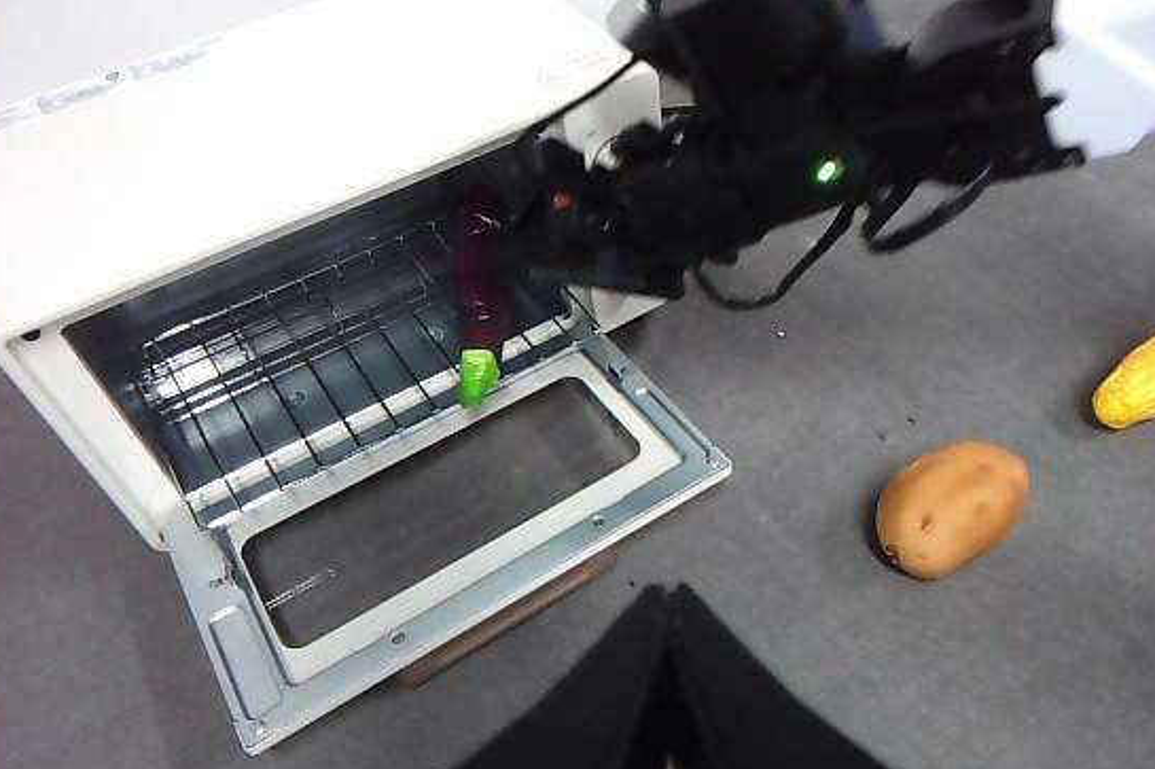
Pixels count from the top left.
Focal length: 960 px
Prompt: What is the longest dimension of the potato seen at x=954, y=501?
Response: Approximately 91 millimeters.

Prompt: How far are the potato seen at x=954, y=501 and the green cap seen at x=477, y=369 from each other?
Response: Approximately 271 millimeters.

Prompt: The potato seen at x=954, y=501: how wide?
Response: Approximately 60 millimeters.

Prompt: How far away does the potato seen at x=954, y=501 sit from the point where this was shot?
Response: Approximately 519 millimeters.

